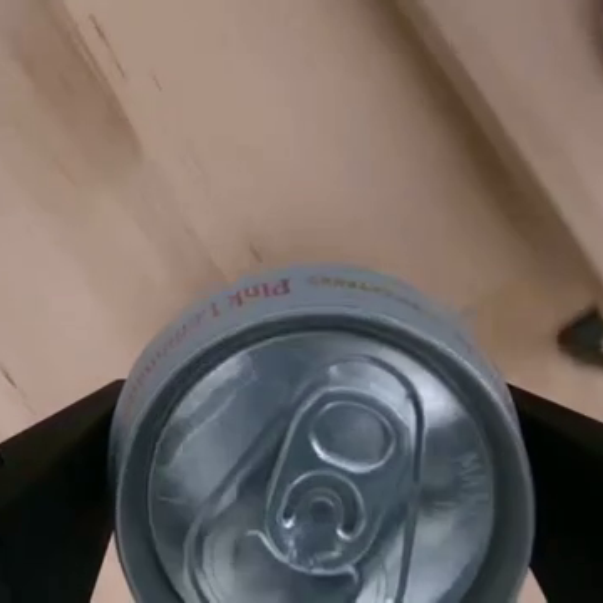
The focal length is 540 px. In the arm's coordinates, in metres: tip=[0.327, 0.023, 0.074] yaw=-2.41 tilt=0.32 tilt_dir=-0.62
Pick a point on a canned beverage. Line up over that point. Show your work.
Canned beverage: at (317, 451)
Spot straight below the gripper: (312, 397)
Error right in the picture ≈ 0.000 m
Error up in the picture ≈ -0.001 m
Picture right, in the arm's axes = (cos(yaw), sin(yaw)) = (cos(-2.41), sin(-2.41)) = (-0.744, -0.668)
Picture up, in the arm's axes = (-sin(yaw), cos(yaw)) = (0.668, -0.744)
Move = error right · picture right + error up · picture up = 0.000 · (-0.744, -0.668) + (-0.001) · (0.668, -0.744) = (-0.001, 0.001) m
Goal = tip + move = (0.327, 0.023) + (-0.001, 0.001) = (0.326, 0.024) m
Distance to move = √((-0.001)² + 0.001²) = 0.001 m
Lined up before moving (within 0.02 m)? 0.001 < 0.02, so yes
